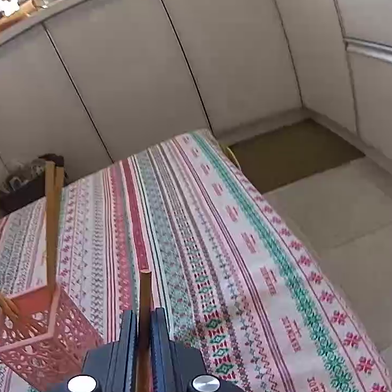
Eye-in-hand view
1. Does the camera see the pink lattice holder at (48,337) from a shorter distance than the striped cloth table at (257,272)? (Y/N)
Y
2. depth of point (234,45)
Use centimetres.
112.2 centimetres
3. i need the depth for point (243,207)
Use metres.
0.466 metres
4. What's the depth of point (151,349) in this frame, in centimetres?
9.3 centimetres
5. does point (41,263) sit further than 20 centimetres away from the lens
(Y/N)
Y
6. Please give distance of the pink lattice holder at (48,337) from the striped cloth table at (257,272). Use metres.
0.226 metres
